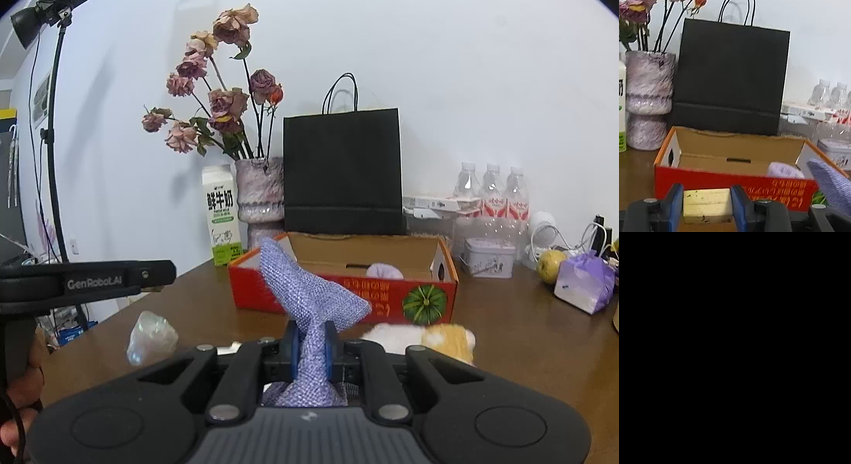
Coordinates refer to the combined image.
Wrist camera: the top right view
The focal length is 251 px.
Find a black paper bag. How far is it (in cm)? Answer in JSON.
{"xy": [733, 79], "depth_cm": 56.0}
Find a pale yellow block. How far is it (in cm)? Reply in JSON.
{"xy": [706, 206], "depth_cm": 13.4}
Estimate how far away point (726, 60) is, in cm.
55.1
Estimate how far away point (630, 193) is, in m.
0.403
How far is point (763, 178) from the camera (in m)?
0.361
